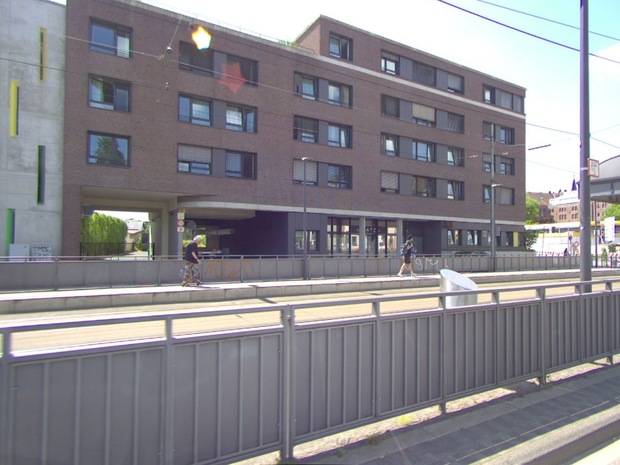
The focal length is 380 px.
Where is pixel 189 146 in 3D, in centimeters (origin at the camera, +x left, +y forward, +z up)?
(720, 2275, 493)

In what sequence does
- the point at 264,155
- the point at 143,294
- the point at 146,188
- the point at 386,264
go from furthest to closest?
the point at 264,155
the point at 146,188
the point at 386,264
the point at 143,294

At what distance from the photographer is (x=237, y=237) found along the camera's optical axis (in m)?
34.0

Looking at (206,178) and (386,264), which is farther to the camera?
(206,178)

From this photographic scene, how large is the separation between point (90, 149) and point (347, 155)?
17.1 meters

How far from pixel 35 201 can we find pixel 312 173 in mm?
16188

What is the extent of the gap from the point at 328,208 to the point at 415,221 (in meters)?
10.9

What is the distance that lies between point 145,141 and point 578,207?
21.4m

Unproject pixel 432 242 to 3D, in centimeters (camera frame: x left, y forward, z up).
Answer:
(-1086, 3382, -85)

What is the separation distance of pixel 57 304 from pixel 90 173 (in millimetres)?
12826

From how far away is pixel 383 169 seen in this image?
30258mm

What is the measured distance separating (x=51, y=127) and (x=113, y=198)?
281 inches

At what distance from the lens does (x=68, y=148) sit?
19452 millimetres

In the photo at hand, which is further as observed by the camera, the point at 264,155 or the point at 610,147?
the point at 264,155

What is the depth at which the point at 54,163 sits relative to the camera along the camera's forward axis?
19.4m

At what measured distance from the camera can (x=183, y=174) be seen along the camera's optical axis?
73.2ft

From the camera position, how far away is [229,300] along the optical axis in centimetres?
1095

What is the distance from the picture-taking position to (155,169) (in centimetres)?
2156

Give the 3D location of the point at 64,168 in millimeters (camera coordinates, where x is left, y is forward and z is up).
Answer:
(12454, 19363, 3116)

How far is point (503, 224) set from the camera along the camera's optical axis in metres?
37.8

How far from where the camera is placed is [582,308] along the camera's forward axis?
428cm

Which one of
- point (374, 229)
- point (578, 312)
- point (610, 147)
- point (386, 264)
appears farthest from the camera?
point (374, 229)

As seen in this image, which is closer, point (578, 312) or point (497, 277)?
point (578, 312)
